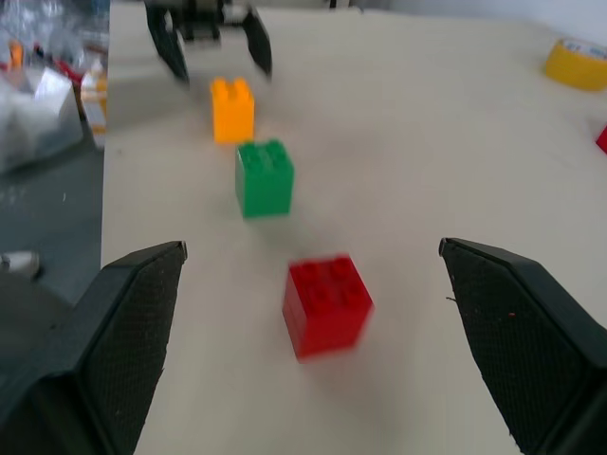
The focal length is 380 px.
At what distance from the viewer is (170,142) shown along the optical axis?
295 mm

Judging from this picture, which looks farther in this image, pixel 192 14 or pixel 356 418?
pixel 192 14

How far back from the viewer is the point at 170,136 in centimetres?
30.0

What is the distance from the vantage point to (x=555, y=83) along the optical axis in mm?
518

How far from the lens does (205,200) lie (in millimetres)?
252

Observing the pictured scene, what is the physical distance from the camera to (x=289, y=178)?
227 millimetres

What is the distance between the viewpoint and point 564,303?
2.59 inches

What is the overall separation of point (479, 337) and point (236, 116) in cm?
24.9

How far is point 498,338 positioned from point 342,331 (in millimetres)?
96

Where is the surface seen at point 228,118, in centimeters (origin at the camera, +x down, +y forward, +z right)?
(-8.4, 28.7, -5.4)

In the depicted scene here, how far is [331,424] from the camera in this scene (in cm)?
16.1

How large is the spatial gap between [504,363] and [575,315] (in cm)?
1.8

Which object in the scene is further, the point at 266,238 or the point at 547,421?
the point at 266,238

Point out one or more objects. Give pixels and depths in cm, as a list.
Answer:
- orange-yellow cube [231,108]: 28.3 cm
- green cube [265,178]: 22.3 cm
- red cube [326,305]: 15.3 cm

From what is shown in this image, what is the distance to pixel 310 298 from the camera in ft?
0.510

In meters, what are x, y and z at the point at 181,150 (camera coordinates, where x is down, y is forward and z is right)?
(-0.060, 0.290, -0.090)

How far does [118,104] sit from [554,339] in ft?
1.162
